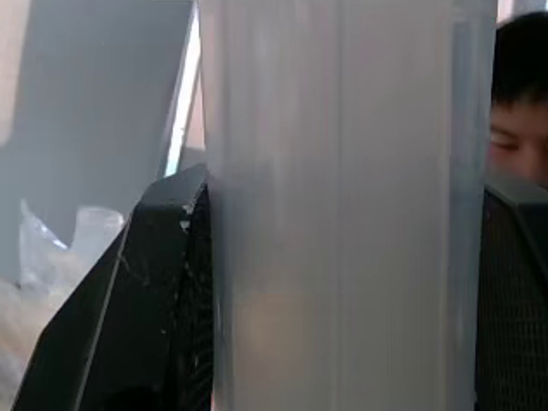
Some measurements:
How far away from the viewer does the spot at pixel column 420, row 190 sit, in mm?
79 mm.
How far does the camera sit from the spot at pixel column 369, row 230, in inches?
3 in.
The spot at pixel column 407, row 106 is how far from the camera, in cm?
8 cm.
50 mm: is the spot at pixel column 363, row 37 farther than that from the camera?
Yes.
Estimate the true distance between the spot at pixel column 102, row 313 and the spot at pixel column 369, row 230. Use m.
0.03 m.
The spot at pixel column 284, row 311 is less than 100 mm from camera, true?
Yes.
